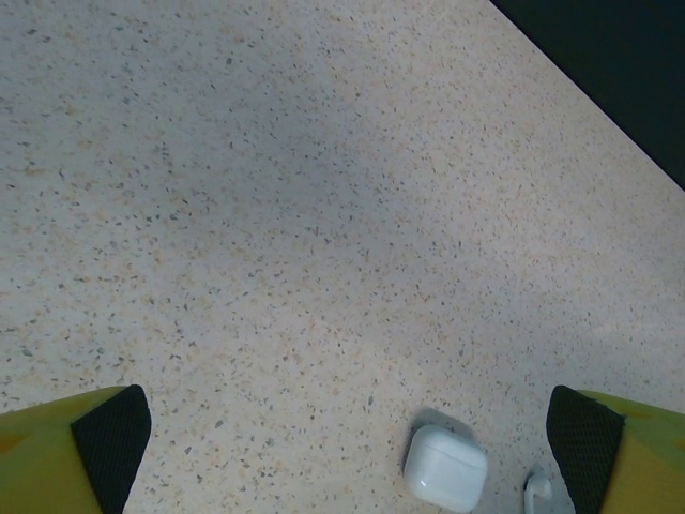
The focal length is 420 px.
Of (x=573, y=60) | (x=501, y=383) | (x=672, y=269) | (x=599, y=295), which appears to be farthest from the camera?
(x=672, y=269)

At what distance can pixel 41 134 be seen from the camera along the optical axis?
20.6 centimetres

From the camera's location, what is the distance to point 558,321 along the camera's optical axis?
371 millimetres

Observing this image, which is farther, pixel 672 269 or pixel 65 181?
pixel 672 269

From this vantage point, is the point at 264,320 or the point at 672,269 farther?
the point at 672,269

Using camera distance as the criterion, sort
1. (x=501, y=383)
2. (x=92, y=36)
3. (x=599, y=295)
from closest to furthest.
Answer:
(x=92, y=36) < (x=501, y=383) < (x=599, y=295)

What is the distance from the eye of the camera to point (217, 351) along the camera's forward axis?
22.6 centimetres

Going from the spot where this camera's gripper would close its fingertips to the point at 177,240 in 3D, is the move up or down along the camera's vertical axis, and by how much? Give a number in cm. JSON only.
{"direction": "up", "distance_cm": 4.3}

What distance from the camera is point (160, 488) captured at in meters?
0.20

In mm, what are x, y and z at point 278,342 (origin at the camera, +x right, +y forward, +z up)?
(-37, 244, -50)

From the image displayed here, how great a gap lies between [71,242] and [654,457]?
0.23m

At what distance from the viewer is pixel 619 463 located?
0.234 feet

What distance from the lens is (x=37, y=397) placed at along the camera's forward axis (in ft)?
0.61

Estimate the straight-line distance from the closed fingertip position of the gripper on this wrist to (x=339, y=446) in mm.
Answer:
176

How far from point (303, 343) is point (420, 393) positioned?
93mm

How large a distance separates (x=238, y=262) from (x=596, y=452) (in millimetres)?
199

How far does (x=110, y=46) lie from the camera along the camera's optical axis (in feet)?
0.75

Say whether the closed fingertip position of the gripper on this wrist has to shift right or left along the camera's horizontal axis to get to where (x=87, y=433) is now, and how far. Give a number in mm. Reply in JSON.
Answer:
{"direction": "left", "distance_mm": 47}

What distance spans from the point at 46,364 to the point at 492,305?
296mm

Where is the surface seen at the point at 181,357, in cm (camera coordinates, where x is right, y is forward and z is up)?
(-8.4, 21.7, -5.3)

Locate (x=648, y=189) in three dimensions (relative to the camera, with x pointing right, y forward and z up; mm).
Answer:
(374, 505, 82)

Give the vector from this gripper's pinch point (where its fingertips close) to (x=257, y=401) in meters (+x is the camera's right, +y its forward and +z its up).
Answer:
(-0.049, 0.139, -0.046)

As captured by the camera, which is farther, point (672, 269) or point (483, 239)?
point (672, 269)

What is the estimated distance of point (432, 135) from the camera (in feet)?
1.11

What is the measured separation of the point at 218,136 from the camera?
251mm

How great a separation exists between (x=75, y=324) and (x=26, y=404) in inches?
1.50
